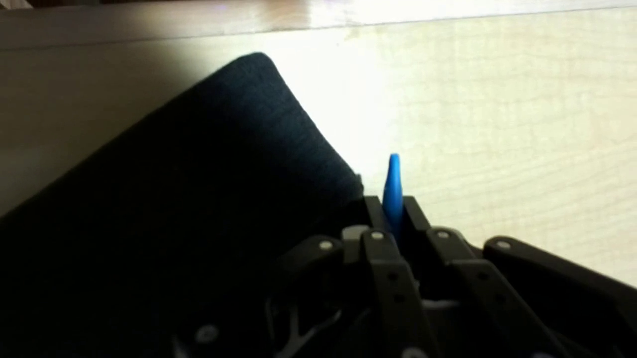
Query: Point <492, 279> is how far from the camera?
[A] 0.096 m [B] 0.161 m [C] 0.057 m [D] 0.034 m
Result: A
Query: Estimate the distance between the camera and point <96, 38>.
[A] 0.706 m [B] 1.387 m [C] 0.360 m [D] 0.183 m
Result: D
Query: How far is it from point <606, 118> over to point <415, 339>?
[A] 0.359 m [B] 0.549 m [C] 0.840 m [D] 0.235 m
Result: D
Query: Point <323, 327> to point <96, 38>, how far?
[A] 0.098 m [B] 0.579 m [C] 0.177 m [D] 0.320 m
Result: C
